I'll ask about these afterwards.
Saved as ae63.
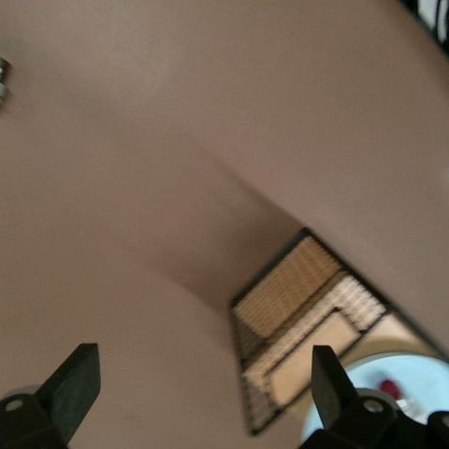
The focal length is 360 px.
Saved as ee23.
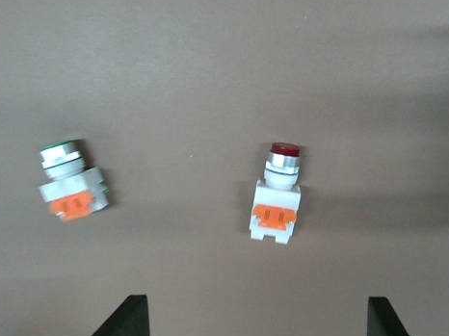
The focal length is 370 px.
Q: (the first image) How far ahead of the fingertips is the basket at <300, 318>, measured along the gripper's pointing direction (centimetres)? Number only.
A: 19.6
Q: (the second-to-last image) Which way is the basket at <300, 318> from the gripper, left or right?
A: right
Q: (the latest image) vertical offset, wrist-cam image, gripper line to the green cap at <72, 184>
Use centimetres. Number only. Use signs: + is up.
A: +4.4
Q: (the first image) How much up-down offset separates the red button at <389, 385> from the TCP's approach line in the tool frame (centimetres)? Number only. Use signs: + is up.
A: -12.4
